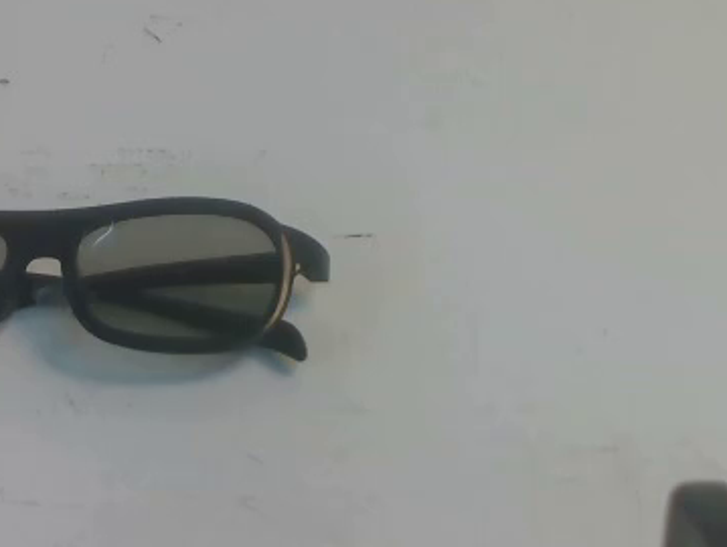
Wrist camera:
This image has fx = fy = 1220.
distance from camera to point (x=525, y=248)? I need it in centimeters.
~39.4 cm

distance from camera to point (x=586, y=452)? I need it in centimeters.
~32.6 cm

distance from camera to point (x=673, y=118)? I need it in centimeters.
~44.9 cm

distance from camera to point (x=513, y=286)? I need it in centimeters.
~37.9 cm

distance from camera to point (x=531, y=189)? I need it in centimeters.
~41.8 cm

